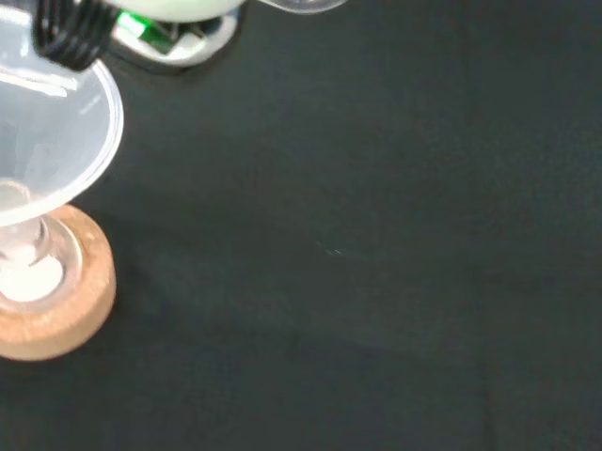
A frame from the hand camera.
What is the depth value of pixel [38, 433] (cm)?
I'd estimate 28.9 cm.
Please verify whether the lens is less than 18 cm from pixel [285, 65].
No
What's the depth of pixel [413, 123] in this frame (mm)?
Close to 439 mm.
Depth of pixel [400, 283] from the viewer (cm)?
Roughly 36.9 cm.
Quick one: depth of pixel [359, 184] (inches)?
Around 15.8 in.
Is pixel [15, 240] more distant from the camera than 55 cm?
No
